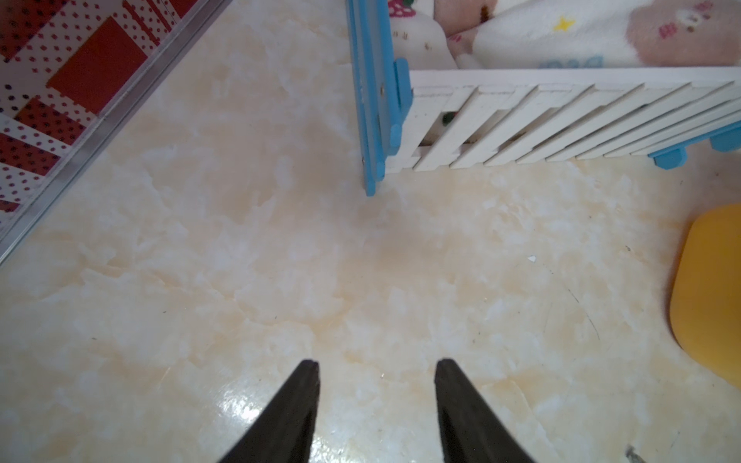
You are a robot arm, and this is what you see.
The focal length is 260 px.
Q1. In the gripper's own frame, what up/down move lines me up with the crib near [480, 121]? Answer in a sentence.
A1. The TCP, moving up or down in the end effector's frame to center on the crib near [480, 121], needs to go 7.2 cm up.

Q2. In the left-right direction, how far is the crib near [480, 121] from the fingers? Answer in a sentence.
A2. The off-center distance of the crib near [480, 121] from the gripper centerline is 6.0 cm right.

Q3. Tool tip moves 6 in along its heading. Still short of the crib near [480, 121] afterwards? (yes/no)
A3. No

